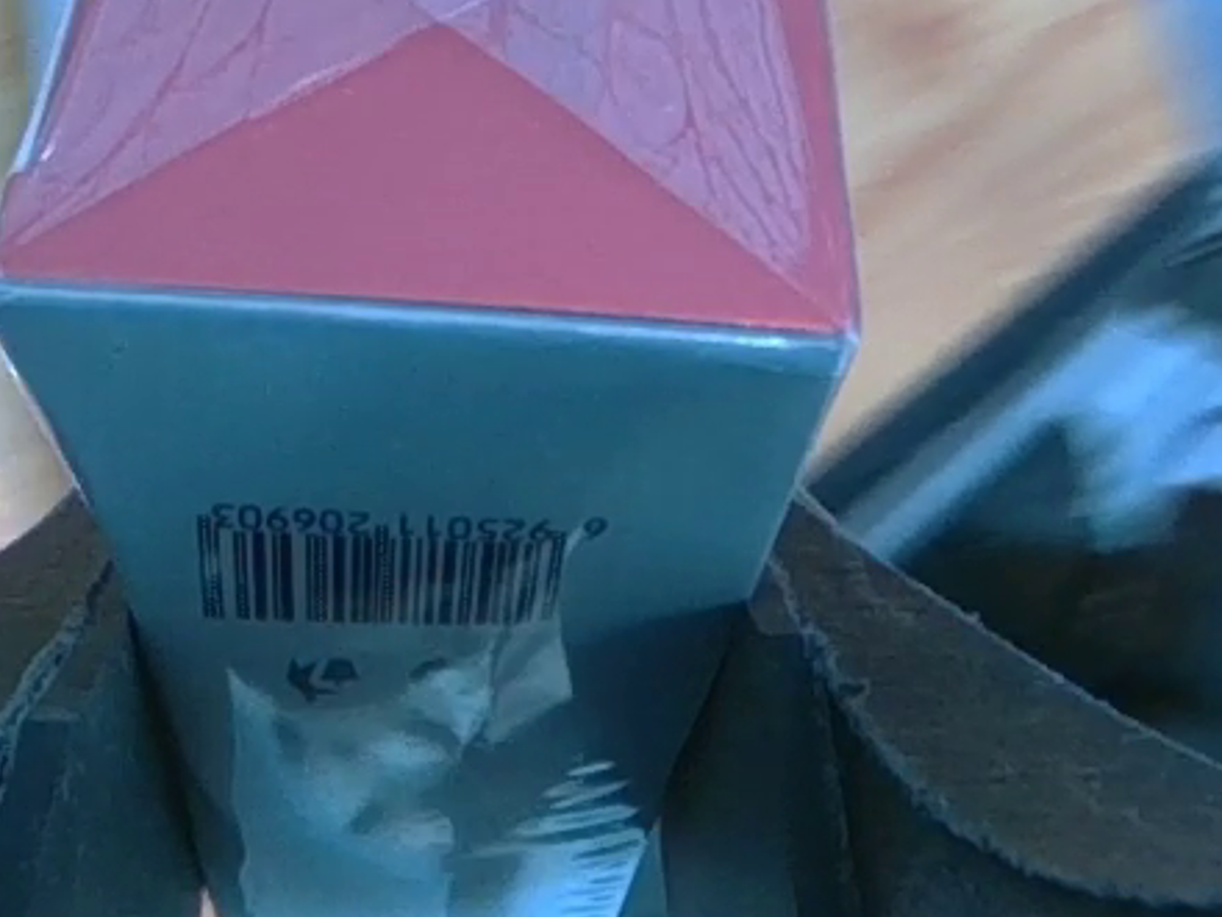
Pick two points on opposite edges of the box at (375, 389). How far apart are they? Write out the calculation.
Real size: about 3.6 cm
Edges: (13, 360), (818, 425)
Size in pixels = sqrt((818 - 13)^2 + (425 - 360)^2) = 808 px
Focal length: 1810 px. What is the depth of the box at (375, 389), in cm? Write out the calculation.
Depth = focal length * real size / size in pixels = 1810 * 3.6 / 808 = 8.1 cm
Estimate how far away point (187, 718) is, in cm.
10.6
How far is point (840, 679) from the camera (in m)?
0.086
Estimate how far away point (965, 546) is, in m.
0.654
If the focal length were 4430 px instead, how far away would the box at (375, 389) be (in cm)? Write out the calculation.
Depth = focal length * real size / size in pixels = 4430 * 3.6 / 808 = 19.7 cm
